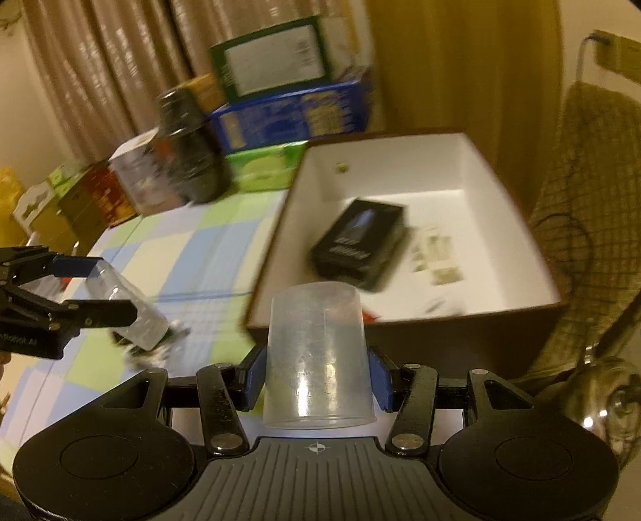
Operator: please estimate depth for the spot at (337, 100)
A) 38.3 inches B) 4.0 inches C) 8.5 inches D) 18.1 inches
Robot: D
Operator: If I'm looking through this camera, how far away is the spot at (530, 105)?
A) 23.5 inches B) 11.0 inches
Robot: A
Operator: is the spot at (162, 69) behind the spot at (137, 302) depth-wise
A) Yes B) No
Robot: A
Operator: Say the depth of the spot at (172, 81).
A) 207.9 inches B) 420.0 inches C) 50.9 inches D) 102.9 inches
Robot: C
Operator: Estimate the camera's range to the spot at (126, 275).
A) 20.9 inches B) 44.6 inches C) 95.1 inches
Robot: A
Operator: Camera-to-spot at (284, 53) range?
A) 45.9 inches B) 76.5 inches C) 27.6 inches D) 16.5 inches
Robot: D
